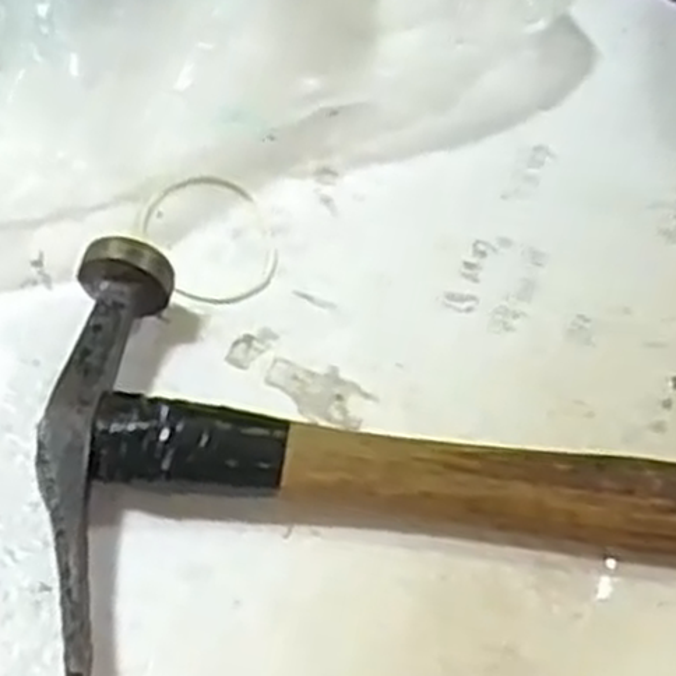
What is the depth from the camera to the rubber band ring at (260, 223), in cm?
35.9
